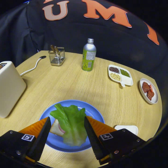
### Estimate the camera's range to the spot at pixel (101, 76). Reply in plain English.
16 inches from the camera.

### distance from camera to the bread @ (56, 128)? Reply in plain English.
Its depth is about 7 inches.

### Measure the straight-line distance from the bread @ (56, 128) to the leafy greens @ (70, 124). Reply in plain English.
Just about 2 inches.

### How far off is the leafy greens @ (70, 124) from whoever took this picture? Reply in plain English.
7 inches.

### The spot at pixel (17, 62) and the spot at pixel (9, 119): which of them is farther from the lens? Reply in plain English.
The spot at pixel (17, 62) is farther.

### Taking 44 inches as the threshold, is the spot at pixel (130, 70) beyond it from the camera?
No.

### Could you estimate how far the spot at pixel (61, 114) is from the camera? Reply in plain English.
7 inches, roughly.

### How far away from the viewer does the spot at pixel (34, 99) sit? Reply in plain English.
10 inches from the camera.

